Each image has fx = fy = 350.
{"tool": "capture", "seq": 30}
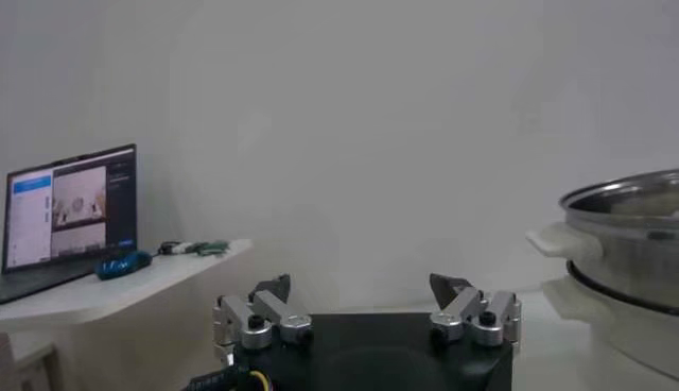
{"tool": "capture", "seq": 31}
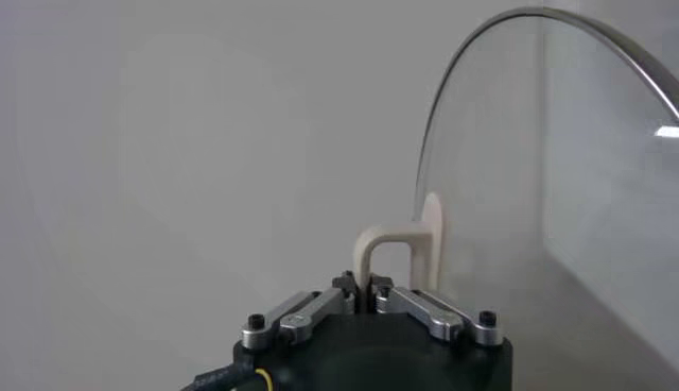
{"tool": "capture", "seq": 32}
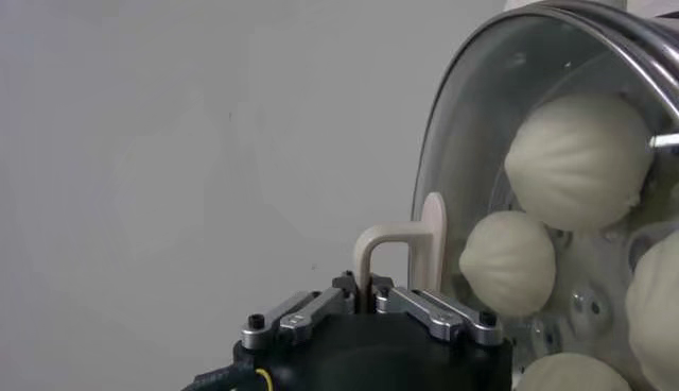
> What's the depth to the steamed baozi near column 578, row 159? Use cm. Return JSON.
{"result_cm": 17.2}
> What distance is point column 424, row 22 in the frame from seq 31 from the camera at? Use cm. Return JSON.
{"result_cm": 47.5}
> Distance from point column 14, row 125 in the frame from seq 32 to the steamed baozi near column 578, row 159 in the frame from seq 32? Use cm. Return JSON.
{"result_cm": 69.4}
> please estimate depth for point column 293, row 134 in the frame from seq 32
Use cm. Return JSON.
{"result_cm": 52.6}
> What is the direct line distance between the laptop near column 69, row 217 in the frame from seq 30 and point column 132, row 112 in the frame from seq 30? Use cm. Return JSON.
{"result_cm": 26.1}
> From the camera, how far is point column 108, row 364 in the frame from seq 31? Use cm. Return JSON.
{"result_cm": 66.7}
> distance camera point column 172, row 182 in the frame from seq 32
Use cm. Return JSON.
{"result_cm": 52.2}
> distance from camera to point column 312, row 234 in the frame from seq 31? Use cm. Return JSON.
{"result_cm": 56.6}
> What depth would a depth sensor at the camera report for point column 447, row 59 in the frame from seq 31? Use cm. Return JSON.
{"result_cm": 48.7}
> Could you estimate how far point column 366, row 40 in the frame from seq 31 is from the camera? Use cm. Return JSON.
{"result_cm": 48.5}
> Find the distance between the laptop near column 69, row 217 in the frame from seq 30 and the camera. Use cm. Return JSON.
{"result_cm": 70.7}
